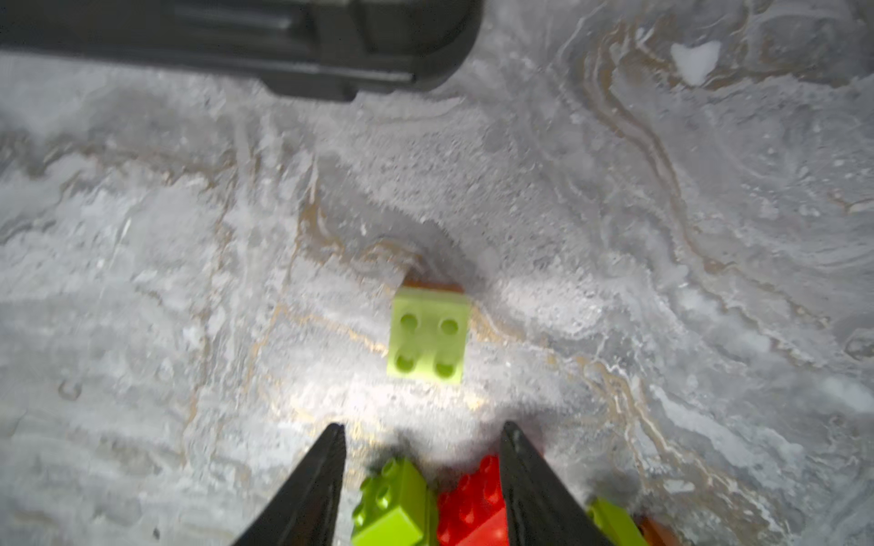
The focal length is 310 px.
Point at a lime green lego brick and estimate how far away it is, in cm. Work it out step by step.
Location: (429, 313)
Edge pixels: (391, 330), (466, 339)
Span in pixels = √((466 − 391)² + (339 − 330)²) = 76 px
Actual span ≈ 3.0 cm
Depth = focal length × actual span / span in pixels = 310 × 3.0 / 76 = 12.2 cm
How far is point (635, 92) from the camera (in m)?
0.14
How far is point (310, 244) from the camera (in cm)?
16.0
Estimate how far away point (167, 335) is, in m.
0.17
